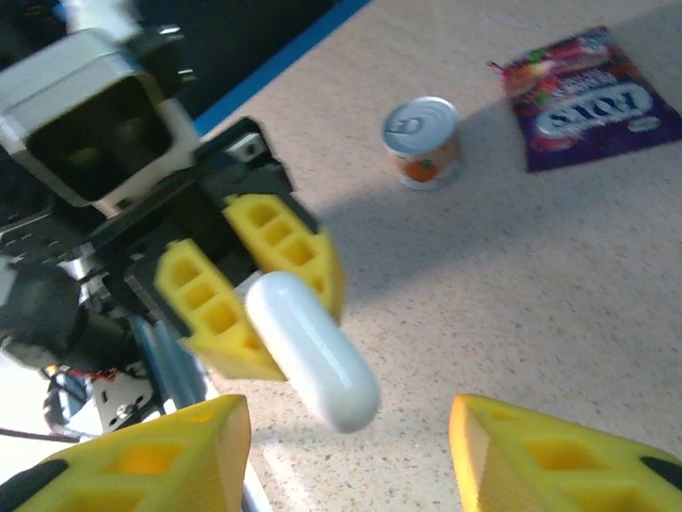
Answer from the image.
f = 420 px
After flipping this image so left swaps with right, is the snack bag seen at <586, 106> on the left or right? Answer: left
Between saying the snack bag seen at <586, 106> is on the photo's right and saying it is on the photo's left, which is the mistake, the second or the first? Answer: the second
